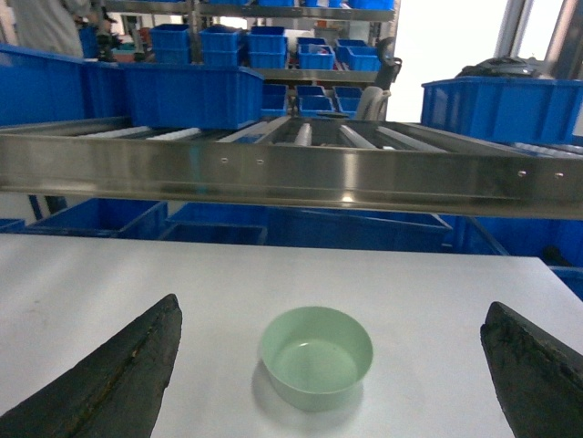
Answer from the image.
the green bowl @ <316, 358> distance (gripper tips):
34.6 cm
